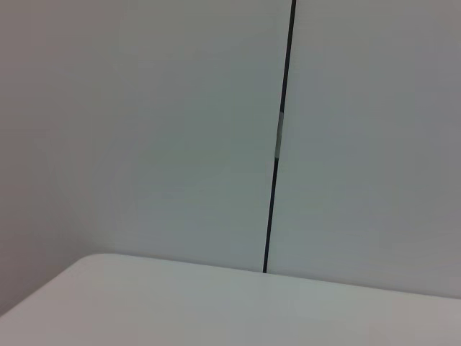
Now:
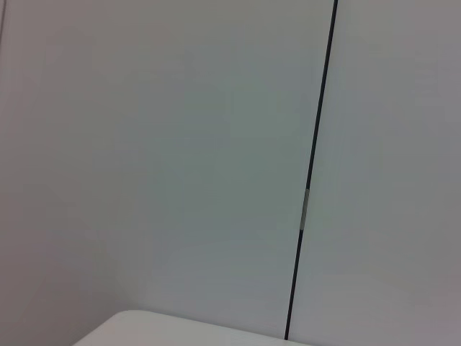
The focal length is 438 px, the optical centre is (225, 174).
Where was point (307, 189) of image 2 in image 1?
[281, 113]
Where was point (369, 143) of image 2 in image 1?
[348, 56]
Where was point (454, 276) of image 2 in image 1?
[441, 197]
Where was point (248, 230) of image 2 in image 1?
[218, 162]
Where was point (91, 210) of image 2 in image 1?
[43, 149]
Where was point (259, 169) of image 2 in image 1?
[227, 92]
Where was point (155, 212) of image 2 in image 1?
[114, 148]
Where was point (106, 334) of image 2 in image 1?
[68, 282]
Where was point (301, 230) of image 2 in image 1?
[276, 158]
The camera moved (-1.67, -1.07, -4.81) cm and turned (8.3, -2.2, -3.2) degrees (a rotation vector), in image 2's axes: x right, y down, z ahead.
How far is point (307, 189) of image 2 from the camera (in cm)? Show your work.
Match in image 1: (281, 113)
Lens distortion: small
Corrected for the turn = (281, 113) rotated by (-8.3, 2.2, 3.2) degrees = (299, 180)
Parallax in y = 180 - 189 = -9 px, too small to triangulate
Depth by eye ~ 47.8 cm
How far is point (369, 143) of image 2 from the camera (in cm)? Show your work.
Match in image 1: (348, 56)
Lens distortion: small
Corrected for the turn = (348, 56) rotated by (-8.3, 2.2, 3.2) degrees = (367, 128)
Parallax in y = 128 - 143 = -15 px
Pixels from centre = 128 - 174 = -46 px
Depth = (focal length * move down - pixels from centre * move ahead) / parallax = (438 * (-1.07) - (-46) * (-4.81)) / (-15) = (-468.66 - 221.26) / (-15) = -689.92 / (-15) = 46.0 cm
